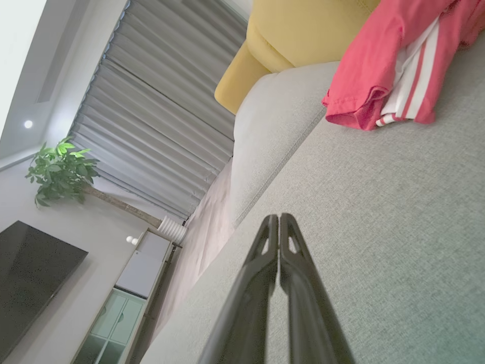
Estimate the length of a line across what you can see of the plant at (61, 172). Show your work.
True span ≈ 70.1 cm
Endpoints: (58, 142), (65, 200)
Span in pixels = √((65 - 58)² + (200 - 142)²) = 58 px
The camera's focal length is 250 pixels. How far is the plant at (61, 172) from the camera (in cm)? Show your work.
Distance from the camera = focal length · true span / span in pixels = 250 · 70.1 / 58 = 302.2 cm
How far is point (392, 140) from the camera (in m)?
0.227
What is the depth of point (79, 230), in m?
2.780
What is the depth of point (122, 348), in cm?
188.1
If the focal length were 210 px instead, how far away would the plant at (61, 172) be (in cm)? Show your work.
Distance from the camera = focal length · true span / span in pixels = 210 · 70.1 / 58 = 253.8 cm
